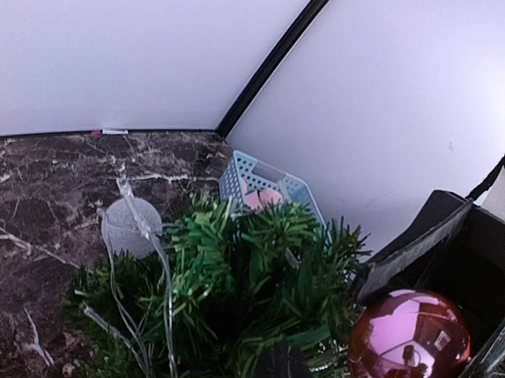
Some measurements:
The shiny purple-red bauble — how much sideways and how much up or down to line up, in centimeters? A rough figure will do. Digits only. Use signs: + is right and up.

[+4, +1]

